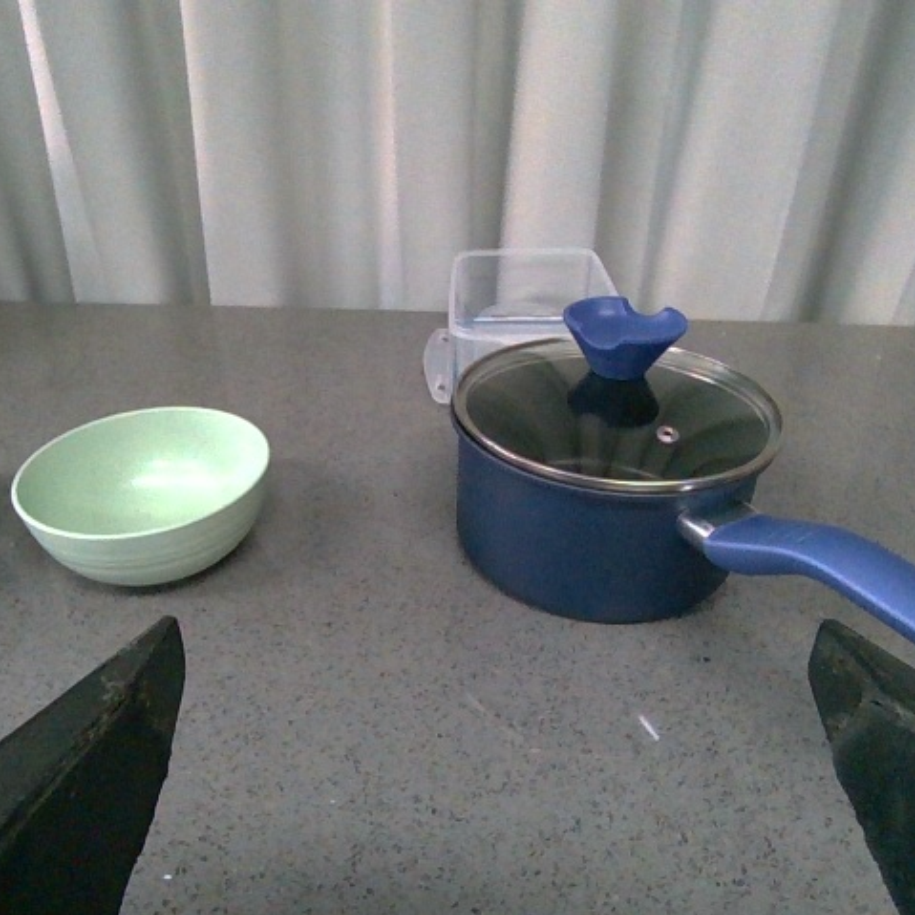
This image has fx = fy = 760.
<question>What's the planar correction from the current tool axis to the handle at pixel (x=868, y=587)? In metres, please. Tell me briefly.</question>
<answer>Go 0.146 m right and 0.097 m down.</answer>
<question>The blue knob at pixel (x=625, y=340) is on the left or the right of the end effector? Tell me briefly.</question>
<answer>Easy: right.</answer>
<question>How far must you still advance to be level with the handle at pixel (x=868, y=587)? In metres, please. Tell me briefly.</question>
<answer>0.130 m forward.</answer>
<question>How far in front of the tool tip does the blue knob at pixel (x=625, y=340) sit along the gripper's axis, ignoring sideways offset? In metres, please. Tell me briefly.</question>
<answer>Close to 0.263 m.</answer>
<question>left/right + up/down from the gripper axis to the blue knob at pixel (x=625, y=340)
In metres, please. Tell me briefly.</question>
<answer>The gripper should go 0.087 m right and 0.058 m down.</answer>
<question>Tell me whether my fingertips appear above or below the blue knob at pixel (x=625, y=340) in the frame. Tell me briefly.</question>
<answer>In the frame, the fingertips are below the blue knob at pixel (x=625, y=340).</answer>
